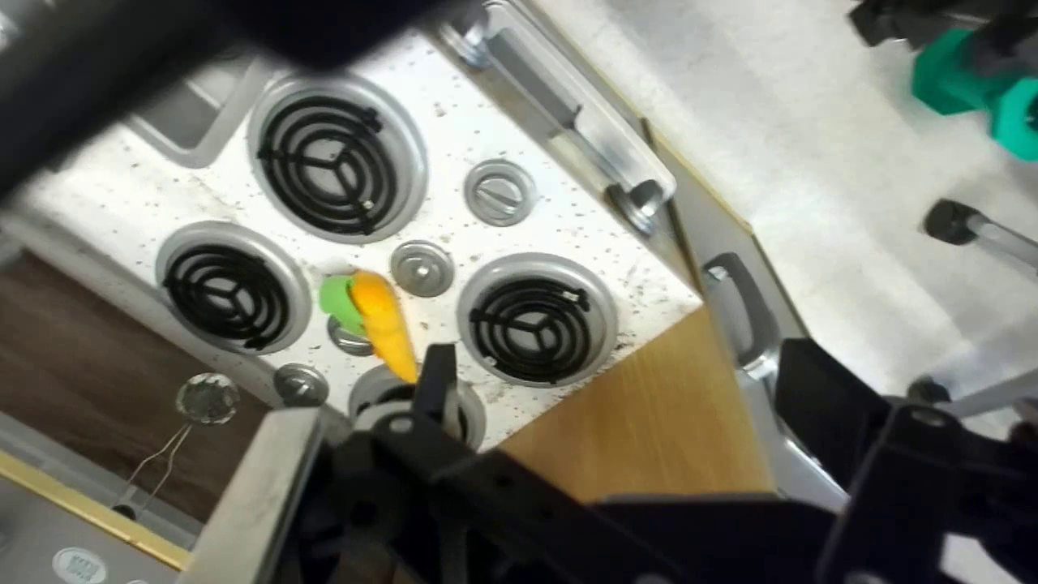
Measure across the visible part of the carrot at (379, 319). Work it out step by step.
Physical size ≈ 4.7 cm
Edges: (361, 340), (398, 297)
Apparent size = √((398 - 361)² + (340 - 297)²) = 57 px
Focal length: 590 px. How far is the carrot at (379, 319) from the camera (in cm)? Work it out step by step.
Depth = focal length · physical size / apparent size = 590 · 4.7 / 57 = 48.6 cm
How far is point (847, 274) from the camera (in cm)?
104.6
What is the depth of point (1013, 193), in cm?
94.4
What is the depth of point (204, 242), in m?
0.485
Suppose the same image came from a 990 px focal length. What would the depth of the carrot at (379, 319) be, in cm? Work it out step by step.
Depth = focal length · physical size / apparent size = 990 · 4.7 / 57 = 81.6 cm
